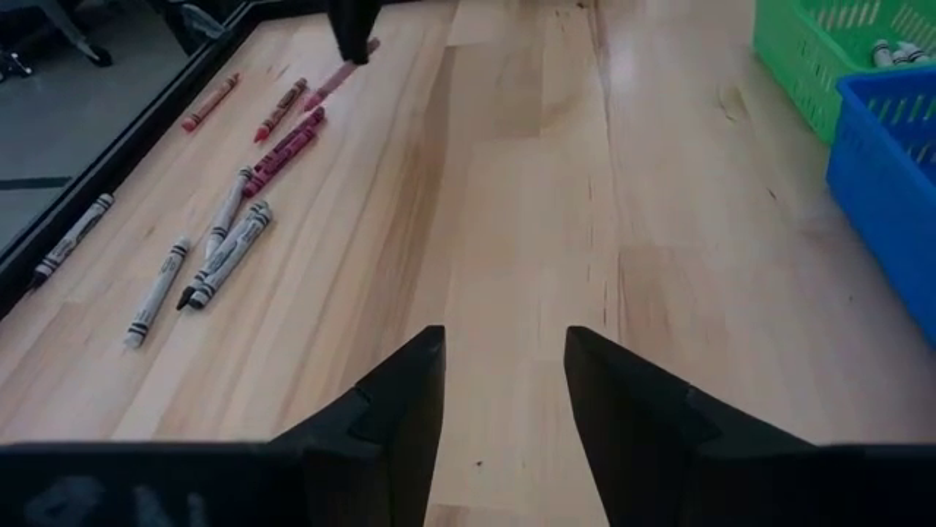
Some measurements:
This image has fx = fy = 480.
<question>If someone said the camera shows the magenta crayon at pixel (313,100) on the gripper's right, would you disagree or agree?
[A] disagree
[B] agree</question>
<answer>[A] disagree</answer>
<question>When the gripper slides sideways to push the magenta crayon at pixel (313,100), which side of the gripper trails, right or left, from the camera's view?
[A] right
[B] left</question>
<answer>[A] right</answer>
